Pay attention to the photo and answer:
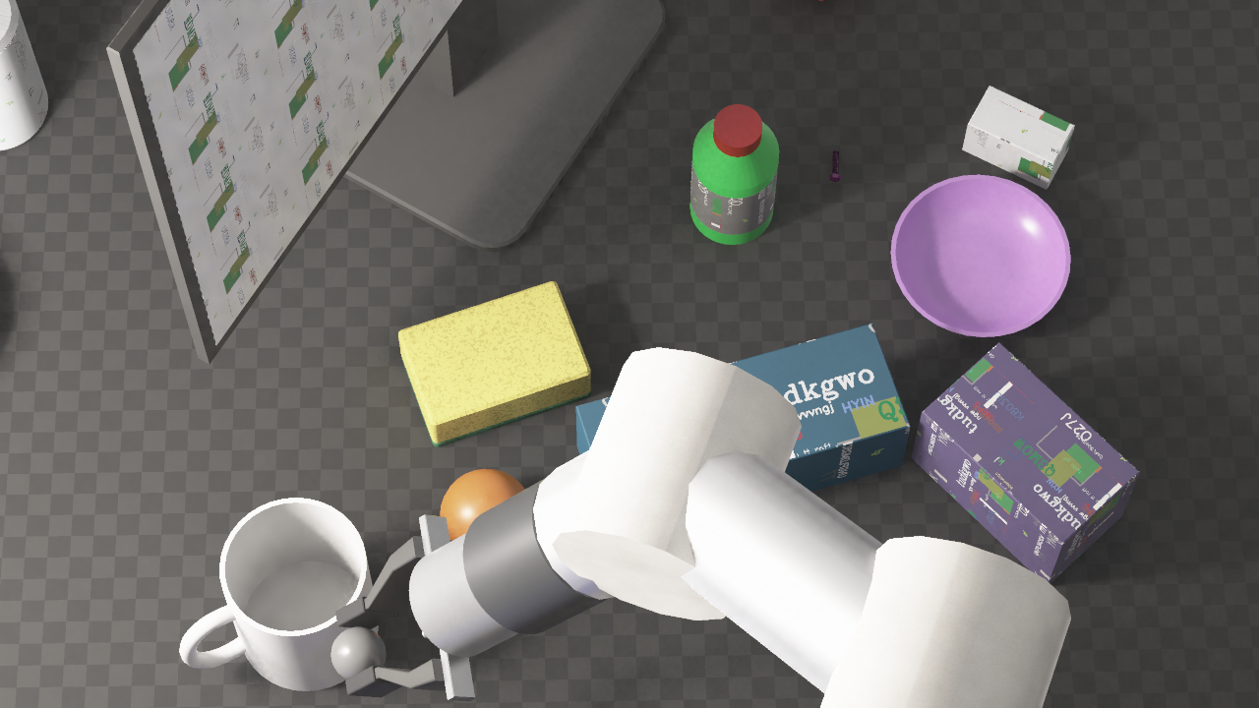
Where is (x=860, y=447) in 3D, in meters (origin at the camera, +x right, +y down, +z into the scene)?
(0.140, 0.057, 1.939)

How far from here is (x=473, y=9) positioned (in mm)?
2028

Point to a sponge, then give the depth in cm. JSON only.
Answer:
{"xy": [495, 364], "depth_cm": 197.5}

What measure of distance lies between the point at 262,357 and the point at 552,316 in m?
0.189

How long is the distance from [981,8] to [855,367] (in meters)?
0.312

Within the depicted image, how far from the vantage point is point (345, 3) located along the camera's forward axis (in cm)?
178.1

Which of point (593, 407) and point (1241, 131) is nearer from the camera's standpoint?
point (593, 407)

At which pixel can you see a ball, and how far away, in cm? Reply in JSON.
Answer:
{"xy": [357, 651], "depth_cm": 177.5}

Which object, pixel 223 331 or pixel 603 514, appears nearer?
pixel 603 514

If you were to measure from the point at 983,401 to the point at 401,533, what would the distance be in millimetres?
367

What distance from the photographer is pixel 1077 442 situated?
6.286 ft

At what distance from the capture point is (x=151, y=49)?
156.6 centimetres

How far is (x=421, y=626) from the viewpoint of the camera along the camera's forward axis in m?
1.710

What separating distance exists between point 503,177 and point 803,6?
0.781ft

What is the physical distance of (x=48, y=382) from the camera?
2.011m

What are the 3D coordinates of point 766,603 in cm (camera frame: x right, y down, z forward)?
(6.5, 11.9, 151.7)

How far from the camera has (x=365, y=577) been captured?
6.070 ft

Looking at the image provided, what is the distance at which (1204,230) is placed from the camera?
6.752 ft

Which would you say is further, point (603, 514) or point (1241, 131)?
point (1241, 131)
